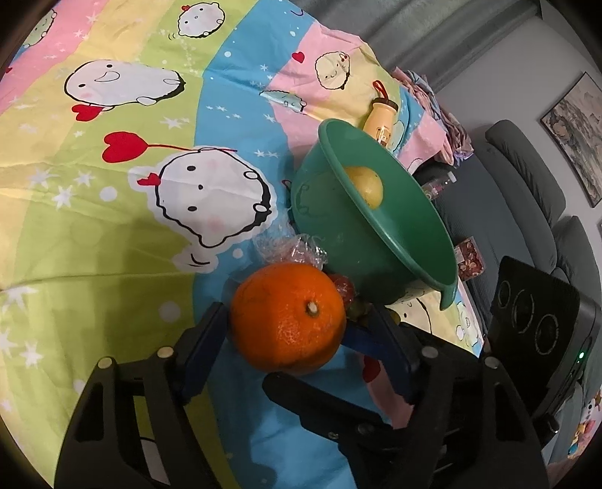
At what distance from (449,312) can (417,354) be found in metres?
0.335

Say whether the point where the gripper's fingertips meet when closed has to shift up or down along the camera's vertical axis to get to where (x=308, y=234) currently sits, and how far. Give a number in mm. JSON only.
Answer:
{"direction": "up", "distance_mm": 44}

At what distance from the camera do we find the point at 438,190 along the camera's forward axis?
2.263 feet

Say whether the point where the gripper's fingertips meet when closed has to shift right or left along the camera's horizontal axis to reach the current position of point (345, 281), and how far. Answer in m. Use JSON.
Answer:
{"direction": "right", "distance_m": 0.032}

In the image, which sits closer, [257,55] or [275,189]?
[275,189]

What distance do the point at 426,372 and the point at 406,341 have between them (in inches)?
0.68

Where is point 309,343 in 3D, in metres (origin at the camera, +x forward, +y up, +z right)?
(0.098, -0.044, 0.003)

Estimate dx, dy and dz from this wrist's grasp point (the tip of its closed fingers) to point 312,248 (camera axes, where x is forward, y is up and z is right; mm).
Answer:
(35, 33, 8)

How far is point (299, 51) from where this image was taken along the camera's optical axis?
31.1cm

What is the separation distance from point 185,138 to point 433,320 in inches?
14.23

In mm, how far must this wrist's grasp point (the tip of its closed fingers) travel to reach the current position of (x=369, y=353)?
60

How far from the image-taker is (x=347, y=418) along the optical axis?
7.0cm

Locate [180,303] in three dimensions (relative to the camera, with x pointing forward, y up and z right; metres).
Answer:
(0.110, -0.031, -0.066)

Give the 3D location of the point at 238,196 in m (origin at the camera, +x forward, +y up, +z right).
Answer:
(0.178, 0.040, -0.051)

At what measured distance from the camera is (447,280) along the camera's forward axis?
19.6cm

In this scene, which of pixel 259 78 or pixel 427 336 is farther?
pixel 259 78

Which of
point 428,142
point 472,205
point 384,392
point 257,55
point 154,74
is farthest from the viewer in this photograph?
point 472,205

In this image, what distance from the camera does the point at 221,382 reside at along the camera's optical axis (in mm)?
101

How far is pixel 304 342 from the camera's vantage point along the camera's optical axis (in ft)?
0.317

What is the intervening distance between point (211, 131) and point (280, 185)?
0.304 ft

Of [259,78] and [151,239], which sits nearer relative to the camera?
[151,239]

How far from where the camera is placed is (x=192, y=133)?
18.2 centimetres

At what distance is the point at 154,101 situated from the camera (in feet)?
0.557

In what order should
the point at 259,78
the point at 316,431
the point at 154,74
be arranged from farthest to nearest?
1. the point at 259,78
2. the point at 154,74
3. the point at 316,431

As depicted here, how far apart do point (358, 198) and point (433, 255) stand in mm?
176

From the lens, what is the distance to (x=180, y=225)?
0.436 ft
